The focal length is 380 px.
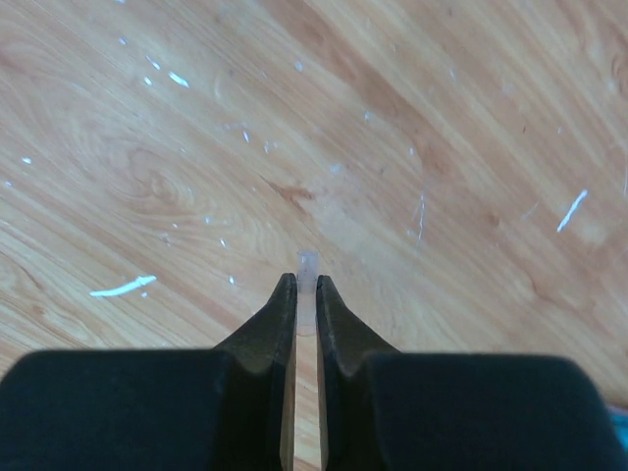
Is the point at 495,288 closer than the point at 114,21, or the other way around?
the point at 114,21

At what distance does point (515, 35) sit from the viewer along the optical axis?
182 mm

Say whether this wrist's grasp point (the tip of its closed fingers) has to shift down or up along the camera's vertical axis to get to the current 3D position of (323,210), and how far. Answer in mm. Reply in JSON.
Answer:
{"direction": "up", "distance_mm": 31}

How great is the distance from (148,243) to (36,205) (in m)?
0.053

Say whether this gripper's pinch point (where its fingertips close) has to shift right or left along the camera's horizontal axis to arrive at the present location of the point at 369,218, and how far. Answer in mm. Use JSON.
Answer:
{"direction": "right", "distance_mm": 37}

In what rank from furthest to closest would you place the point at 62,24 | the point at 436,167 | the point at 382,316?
the point at 382,316 → the point at 436,167 → the point at 62,24

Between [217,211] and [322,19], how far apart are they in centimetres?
10.2

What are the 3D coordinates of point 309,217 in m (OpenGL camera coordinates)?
(-0.001, 0.008, -0.197)

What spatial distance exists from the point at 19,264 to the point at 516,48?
0.266 m

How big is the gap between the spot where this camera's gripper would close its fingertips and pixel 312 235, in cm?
5.5

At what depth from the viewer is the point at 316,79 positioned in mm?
177

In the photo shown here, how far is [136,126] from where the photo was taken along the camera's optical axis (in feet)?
0.569

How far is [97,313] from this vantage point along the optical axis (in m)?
0.198

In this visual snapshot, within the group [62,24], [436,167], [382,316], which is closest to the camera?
[62,24]

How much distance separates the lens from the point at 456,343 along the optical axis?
23.4cm

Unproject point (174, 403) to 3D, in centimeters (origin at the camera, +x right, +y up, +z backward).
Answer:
(-1.1, -1.4, -3.2)

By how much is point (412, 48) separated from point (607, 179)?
137 mm

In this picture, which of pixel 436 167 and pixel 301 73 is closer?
pixel 301 73

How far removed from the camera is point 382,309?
22.0cm

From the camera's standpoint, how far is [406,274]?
0.705 feet

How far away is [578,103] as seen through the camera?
19.7cm

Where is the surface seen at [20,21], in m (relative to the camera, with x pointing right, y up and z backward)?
(-0.120, 0.087, -0.156)

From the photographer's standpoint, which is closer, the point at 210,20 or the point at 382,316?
the point at 210,20

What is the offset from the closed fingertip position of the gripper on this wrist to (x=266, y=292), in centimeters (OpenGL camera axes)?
(-1.8, -1.3, -5.8)

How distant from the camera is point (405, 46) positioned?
6.99 inches

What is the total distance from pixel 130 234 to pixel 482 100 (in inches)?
7.39

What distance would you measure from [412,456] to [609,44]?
241 millimetres
